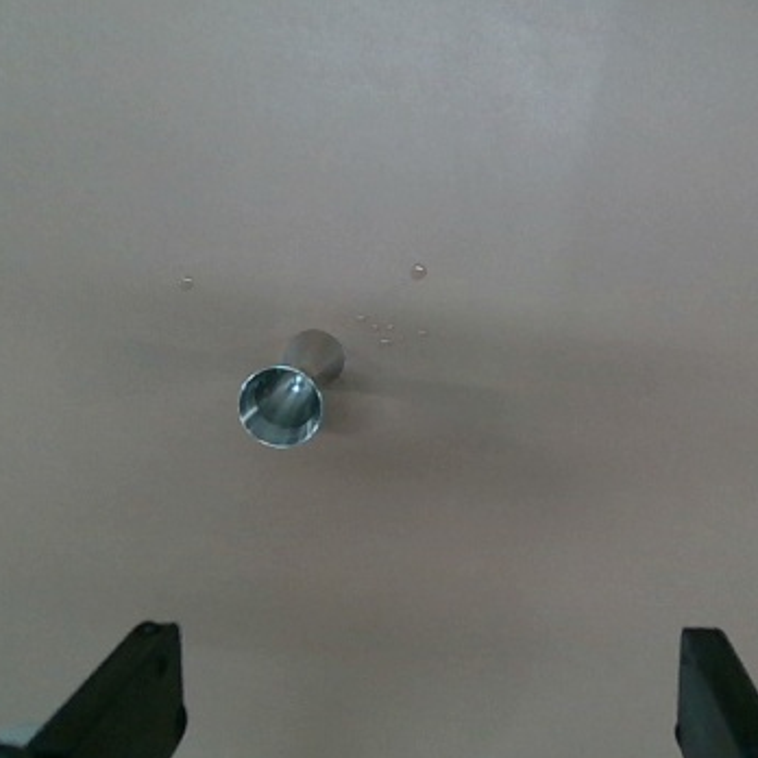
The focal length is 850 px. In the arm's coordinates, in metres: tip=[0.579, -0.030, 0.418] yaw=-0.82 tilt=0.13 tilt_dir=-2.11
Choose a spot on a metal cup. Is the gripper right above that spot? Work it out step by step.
Metal cup: at (279, 399)
Spot straight below the gripper: (450, 278)
Gap right in the image ≈ -0.101 m
Gap up in the image ≈ -0.052 m
Image right, in the arm's axes = (cos(yaw), sin(yaw)) = (cos(-0.82), sin(-0.82)) = (0.682, -0.731)
Image up, in the arm's axes = (-sin(yaw), cos(yaw)) = (0.731, 0.682)
Move = gap right × image right + gap up × image up = -0.101 × (0.682, -0.731) + (-0.052) × (0.731, 0.682) = (-0.107, 0.038) m
Target = tip + move = (0.579, -0.030) + (-0.107, 0.038) = (0.472, 0.008) m
Length of the move = √((-0.107)² + 0.038²) = 0.114 m
Lined up (within 0.02 m)? 0.114 ≥ 0.02, so no
